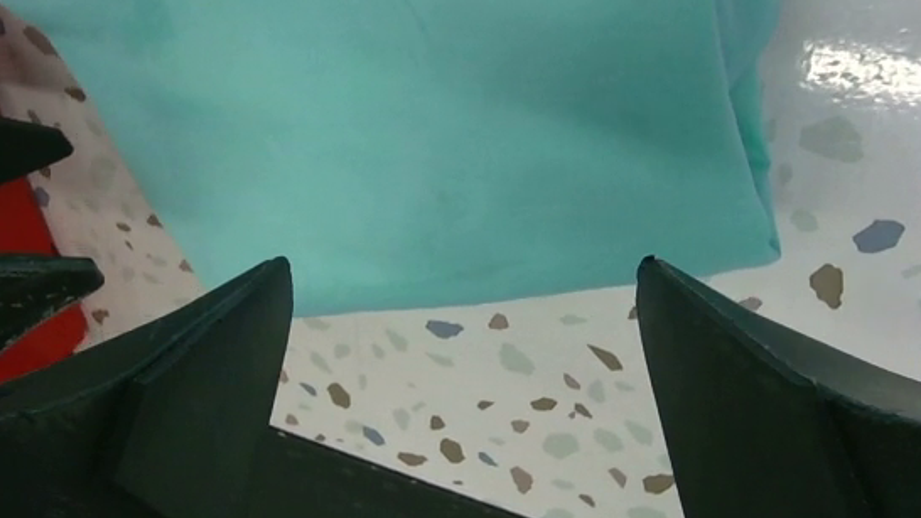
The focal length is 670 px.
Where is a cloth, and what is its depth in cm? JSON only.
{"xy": [415, 37], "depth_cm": 20.3}
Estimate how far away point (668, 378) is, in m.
0.123
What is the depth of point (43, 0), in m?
0.227
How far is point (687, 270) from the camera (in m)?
0.208
